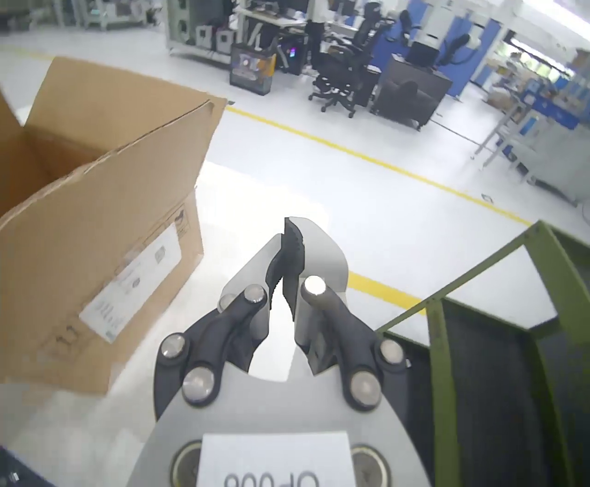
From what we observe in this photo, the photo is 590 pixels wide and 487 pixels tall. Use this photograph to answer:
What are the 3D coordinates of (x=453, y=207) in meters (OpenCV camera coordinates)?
(1.528, -0.269, 1.896)

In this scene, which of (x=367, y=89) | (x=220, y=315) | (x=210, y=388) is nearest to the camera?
(x=210, y=388)

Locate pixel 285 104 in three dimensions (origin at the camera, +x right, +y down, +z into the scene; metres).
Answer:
(0.011, -1.568, 2.575)

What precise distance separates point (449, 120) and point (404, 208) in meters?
2.93

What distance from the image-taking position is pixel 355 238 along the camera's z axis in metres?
1.41

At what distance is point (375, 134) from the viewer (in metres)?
2.49

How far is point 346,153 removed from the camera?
6.842 ft

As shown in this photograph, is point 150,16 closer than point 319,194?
No

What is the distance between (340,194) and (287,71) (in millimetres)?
2865

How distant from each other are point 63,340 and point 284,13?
4.07 meters

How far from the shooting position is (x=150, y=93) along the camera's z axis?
0.948 feet

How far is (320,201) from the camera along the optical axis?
157.3 centimetres

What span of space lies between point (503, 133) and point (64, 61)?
4.01 m

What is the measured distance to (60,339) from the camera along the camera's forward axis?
0.17m

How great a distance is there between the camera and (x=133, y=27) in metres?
3.79

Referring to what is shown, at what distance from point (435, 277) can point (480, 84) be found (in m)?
6.35

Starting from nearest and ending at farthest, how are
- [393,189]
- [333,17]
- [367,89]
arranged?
[393,189], [367,89], [333,17]

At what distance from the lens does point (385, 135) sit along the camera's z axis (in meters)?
2.52

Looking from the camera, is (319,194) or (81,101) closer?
(81,101)

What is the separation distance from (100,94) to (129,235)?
251mm

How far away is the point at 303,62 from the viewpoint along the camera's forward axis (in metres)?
3.24

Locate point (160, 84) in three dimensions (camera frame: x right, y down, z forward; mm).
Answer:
(-166, -207, 288)

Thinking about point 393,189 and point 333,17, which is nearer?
point 393,189
